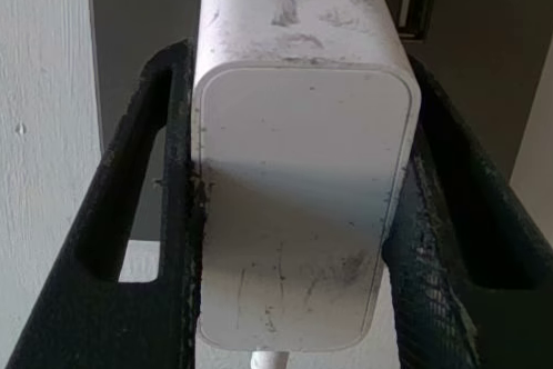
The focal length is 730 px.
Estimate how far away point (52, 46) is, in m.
0.157
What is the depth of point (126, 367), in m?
0.071
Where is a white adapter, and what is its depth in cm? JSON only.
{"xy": [307, 87], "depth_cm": 9.2}
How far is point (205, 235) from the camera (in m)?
0.106
